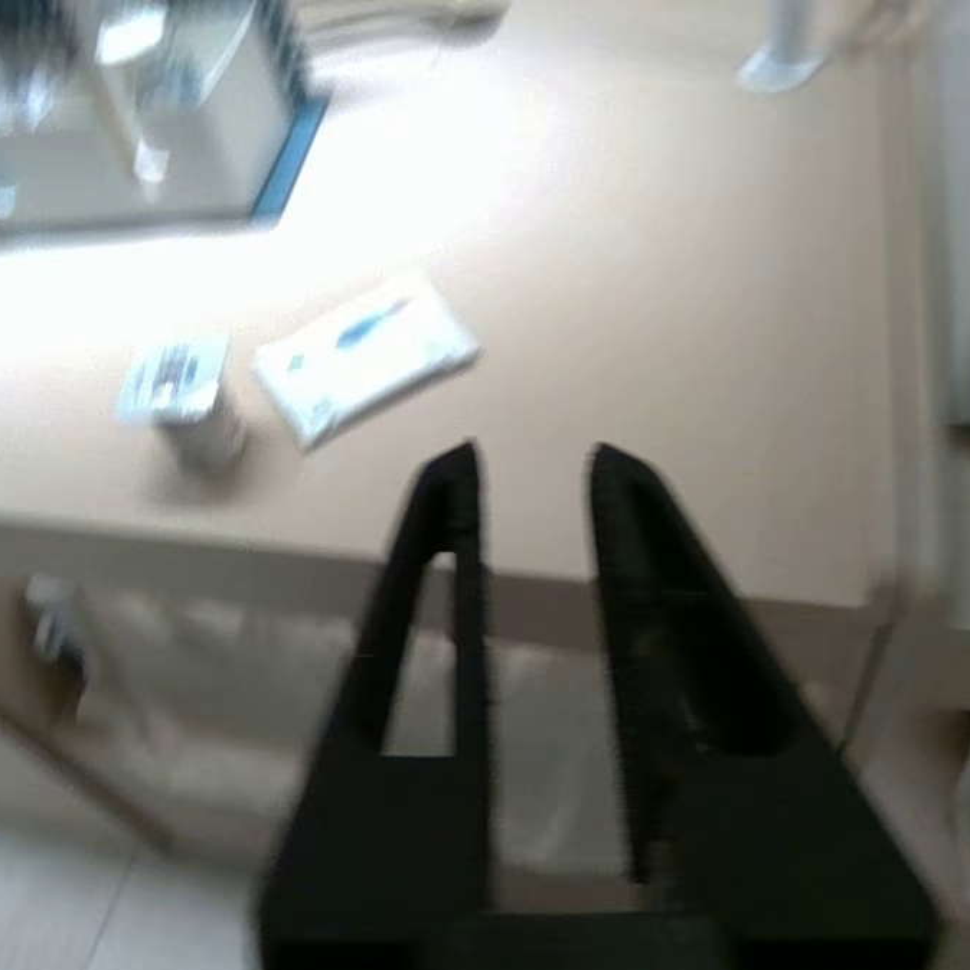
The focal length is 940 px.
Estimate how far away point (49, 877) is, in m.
1.393
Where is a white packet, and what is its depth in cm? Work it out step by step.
Position in the image: (392, 340)
Opposite edges: (275, 403), (450, 310)
Span in the image = √((450 - 275)² + (403 - 310)²) = 198 px
Physical span ≈ 12.9 cm
Distance = focal length · physical span / span in the image = 940 · 12.9 / 198 = 61.2 cm
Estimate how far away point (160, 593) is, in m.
0.622
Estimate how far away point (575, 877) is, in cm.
92.0
